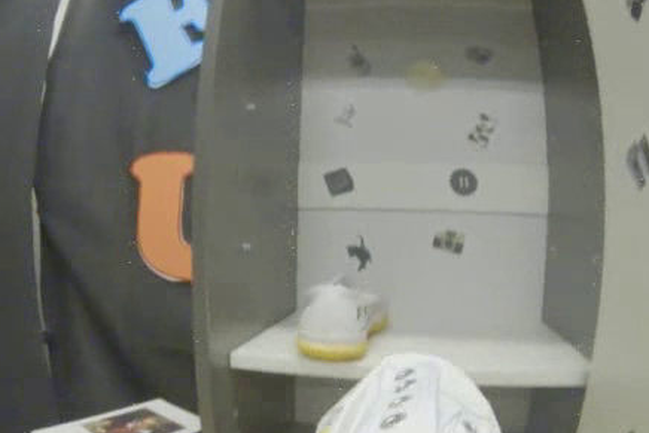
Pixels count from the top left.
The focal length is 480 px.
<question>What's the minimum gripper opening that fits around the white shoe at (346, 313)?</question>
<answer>Around 0.066 m.</answer>
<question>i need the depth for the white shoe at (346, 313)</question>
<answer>Around 0.421 m.</answer>
